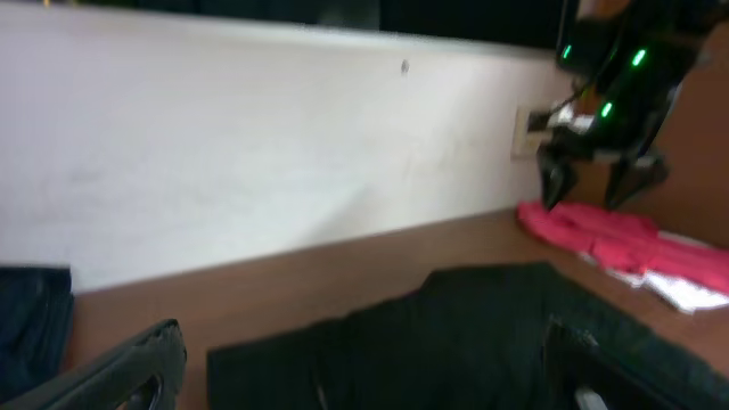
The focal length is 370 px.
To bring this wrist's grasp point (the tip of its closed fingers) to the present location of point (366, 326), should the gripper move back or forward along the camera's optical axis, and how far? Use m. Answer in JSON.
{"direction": "forward", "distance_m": 0.375}

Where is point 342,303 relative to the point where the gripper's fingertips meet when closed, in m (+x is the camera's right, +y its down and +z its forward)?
(-0.033, 0.105, 0.432)

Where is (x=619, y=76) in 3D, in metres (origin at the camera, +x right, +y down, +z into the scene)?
(0.280, -0.143, 0.405)

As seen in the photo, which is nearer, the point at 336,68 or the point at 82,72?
the point at 82,72

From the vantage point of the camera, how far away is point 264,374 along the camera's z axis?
0.387 m

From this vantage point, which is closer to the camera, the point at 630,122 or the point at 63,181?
the point at 630,122

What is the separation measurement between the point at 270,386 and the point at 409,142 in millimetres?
529

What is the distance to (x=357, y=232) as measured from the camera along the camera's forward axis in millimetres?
752

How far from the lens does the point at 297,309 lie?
509 millimetres

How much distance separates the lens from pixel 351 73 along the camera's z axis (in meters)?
0.654

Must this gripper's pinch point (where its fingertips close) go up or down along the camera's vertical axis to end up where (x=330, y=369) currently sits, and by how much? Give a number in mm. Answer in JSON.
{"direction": "down", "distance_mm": 143}

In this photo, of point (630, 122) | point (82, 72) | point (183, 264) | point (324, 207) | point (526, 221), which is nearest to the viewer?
point (630, 122)

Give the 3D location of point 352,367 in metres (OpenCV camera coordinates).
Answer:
(-0.015, 0.176, 0.402)

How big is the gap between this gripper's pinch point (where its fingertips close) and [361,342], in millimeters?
369

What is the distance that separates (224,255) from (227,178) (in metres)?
0.134

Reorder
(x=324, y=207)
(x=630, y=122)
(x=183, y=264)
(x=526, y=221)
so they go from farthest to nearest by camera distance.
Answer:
1. (x=526, y=221)
2. (x=324, y=207)
3. (x=183, y=264)
4. (x=630, y=122)

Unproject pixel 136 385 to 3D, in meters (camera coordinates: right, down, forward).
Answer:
(-0.047, 0.037, 0.075)

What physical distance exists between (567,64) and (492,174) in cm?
46.4

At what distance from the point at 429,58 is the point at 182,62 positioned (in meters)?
0.446

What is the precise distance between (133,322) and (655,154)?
26.46 inches

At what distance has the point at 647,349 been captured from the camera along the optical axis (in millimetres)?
446

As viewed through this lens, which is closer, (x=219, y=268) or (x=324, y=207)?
(x=219, y=268)

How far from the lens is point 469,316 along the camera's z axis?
1.640ft

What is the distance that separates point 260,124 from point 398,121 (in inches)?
10.67

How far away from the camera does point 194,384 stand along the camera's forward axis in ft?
1.238

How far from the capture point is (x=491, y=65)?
813mm

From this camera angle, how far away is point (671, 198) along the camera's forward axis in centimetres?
85.5
